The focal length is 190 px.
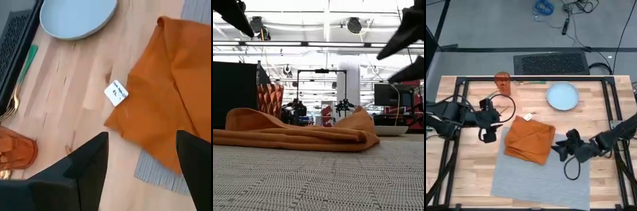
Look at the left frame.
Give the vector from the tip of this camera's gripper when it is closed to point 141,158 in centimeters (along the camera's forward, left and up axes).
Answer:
(20.2, -3.8, -6.7)

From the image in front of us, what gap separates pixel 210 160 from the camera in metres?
0.067

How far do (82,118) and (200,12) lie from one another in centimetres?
31.8

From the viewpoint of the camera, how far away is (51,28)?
461mm

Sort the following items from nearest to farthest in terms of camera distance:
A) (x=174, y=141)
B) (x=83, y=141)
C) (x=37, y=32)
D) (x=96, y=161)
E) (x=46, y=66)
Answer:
1. (x=96, y=161)
2. (x=174, y=141)
3. (x=83, y=141)
4. (x=46, y=66)
5. (x=37, y=32)

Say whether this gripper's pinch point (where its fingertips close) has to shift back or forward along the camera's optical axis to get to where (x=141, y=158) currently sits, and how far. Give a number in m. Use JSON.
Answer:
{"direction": "forward", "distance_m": 0.202}

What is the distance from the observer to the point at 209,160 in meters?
0.068

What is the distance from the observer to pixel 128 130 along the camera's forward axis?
328 millimetres

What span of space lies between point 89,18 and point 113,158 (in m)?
0.323

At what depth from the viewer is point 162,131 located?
0.991 ft

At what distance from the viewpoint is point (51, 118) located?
397 millimetres

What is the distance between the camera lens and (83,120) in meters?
0.370

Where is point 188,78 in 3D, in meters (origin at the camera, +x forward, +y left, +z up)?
(0.309, -0.141, 0.046)

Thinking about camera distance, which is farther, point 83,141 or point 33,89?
point 33,89

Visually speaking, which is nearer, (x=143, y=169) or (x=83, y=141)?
(x=143, y=169)

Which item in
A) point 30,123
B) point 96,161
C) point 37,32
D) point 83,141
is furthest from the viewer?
point 37,32

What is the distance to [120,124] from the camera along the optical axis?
0.336 meters

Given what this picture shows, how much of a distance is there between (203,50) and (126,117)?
0.590ft

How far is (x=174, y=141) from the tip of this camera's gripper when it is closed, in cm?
20.5

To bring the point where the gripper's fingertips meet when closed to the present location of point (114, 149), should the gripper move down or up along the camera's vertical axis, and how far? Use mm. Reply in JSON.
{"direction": "down", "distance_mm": 56}

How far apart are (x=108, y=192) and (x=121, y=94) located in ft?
0.567

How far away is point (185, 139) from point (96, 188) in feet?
0.154

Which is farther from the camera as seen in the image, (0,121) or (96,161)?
(0,121)

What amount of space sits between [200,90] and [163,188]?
0.544 feet

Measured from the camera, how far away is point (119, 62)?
15.27 inches

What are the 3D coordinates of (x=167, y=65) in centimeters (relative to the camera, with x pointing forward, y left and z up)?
(34.0, -11.4, 7.4)

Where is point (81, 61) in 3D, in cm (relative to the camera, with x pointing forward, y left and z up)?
(42.1, 5.0, 9.5)
